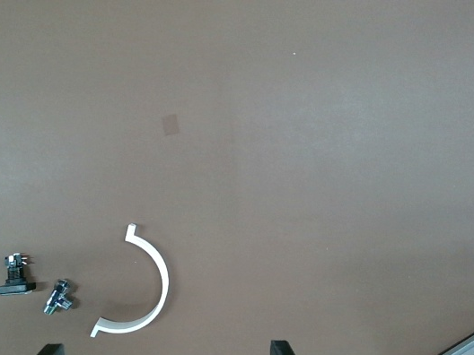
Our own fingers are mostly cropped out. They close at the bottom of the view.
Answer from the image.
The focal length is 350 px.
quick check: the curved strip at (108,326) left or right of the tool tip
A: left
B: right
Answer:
A: left
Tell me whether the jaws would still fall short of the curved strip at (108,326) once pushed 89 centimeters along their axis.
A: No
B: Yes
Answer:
A: No
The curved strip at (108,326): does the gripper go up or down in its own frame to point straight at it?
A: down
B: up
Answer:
A: down
